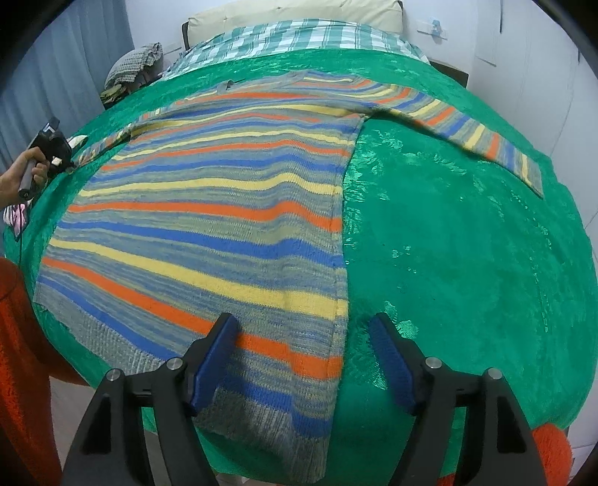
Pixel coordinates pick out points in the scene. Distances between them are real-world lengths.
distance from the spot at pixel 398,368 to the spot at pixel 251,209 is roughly 5 inches
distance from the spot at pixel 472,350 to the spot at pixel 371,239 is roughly 4 inches
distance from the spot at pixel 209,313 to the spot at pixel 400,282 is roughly 4 inches
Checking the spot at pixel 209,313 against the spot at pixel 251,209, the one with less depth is the spot at pixel 209,313.
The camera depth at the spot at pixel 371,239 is 5 inches.
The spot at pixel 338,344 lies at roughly 4 inches from the camera.
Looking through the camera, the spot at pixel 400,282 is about 5 inches away.
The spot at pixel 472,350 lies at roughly 4 inches from the camera.
